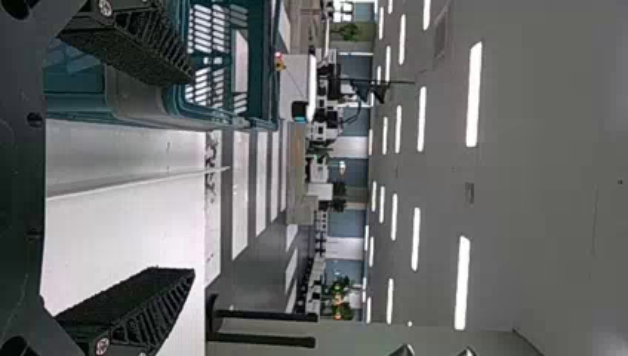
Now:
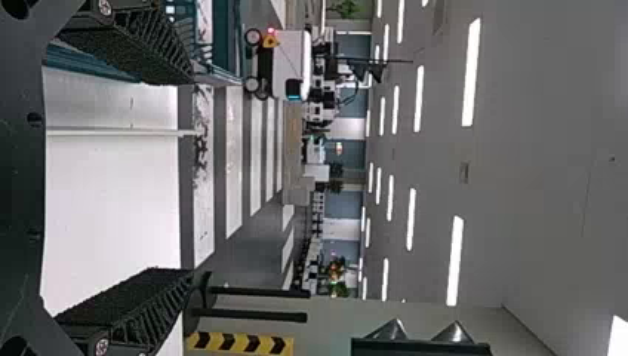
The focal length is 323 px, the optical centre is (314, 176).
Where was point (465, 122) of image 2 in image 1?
[469, 142]
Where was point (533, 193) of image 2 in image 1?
[541, 215]
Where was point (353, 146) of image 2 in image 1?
[355, 164]
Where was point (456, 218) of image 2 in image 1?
[462, 238]
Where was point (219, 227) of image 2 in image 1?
[226, 249]
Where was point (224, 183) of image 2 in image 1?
[230, 204]
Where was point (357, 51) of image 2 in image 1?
[359, 71]
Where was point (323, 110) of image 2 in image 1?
[326, 129]
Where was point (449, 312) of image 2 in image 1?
[459, 336]
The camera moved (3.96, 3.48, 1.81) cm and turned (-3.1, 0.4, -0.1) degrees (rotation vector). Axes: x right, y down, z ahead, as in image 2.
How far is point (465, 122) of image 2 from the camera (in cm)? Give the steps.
Same point in image 1: (469, 142)
Lens distortion: small
Without the rotation = (469, 142) rotated by (3.1, -0.4, 0.1) degrees = (467, 125)
Disparity in y = 125 - 122 = 3 px, too small to triangulate
Depth by eye ≈ 403.3 cm
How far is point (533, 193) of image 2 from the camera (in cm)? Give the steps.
Same point in image 1: (541, 215)
Lens distortion: small
Without the rotation = (541, 215) rotated by (3.1, -0.4, 0.1) degrees = (536, 198)
Disparity in y = 198 - 193 = 5 px, too small to triangulate
Depth by eye ≈ 263.4 cm
